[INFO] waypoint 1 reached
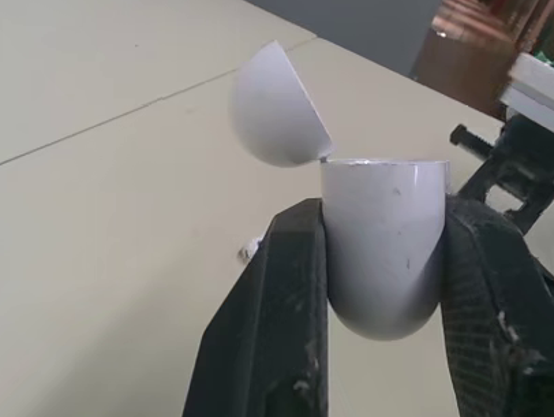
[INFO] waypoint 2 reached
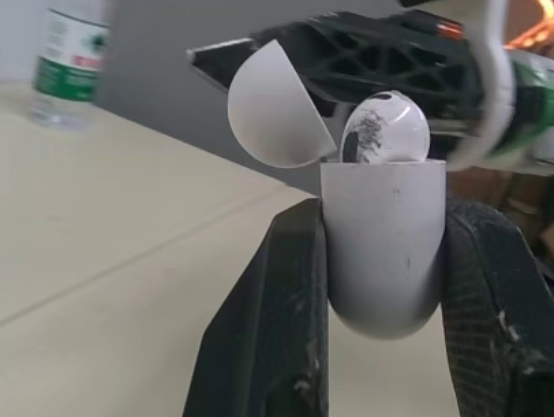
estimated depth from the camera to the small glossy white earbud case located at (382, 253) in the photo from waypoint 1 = 81 mm
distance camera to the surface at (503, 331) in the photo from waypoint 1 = 61 mm
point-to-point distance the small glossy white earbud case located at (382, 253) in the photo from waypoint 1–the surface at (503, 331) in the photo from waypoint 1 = 24 mm
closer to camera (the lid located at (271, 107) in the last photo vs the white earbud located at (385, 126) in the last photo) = the white earbud
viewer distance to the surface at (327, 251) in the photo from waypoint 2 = 88 mm
